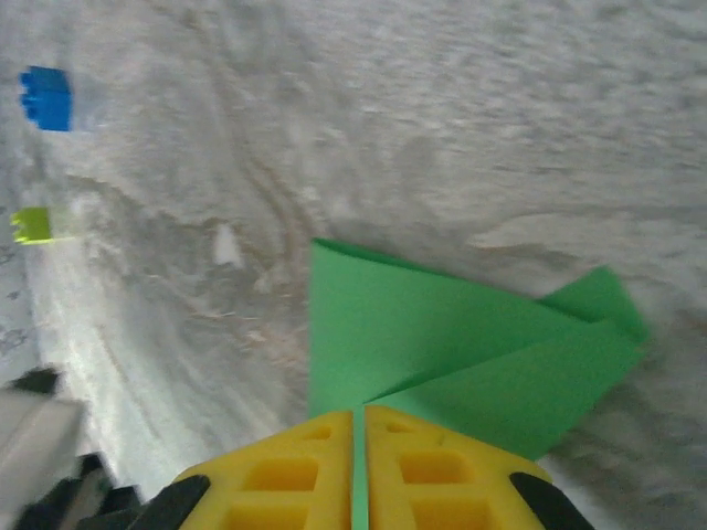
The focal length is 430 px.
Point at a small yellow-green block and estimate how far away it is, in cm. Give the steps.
Pixel: (33, 231)
Endpoints: (28, 207), (34, 243)
Apparent span = √((34 − 28)² + (243 − 207)²) = 36 px
Physical span ≈ 3.4 cm
Depth = focal length × physical span ÷ apparent span = 430 × 3.4 ÷ 36 = 40.6 cm
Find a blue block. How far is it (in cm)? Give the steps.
Pixel: (48, 99)
Endpoints: (45, 69), (45, 129)
Apparent span = 129 − 69 = 60 px
Physical span ≈ 4.1 cm
Depth = focal length × physical span ÷ apparent span = 430 × 4.1 ÷ 60 = 29.4 cm
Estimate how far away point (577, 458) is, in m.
0.09
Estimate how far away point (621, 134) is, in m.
0.07
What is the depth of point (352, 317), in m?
0.12
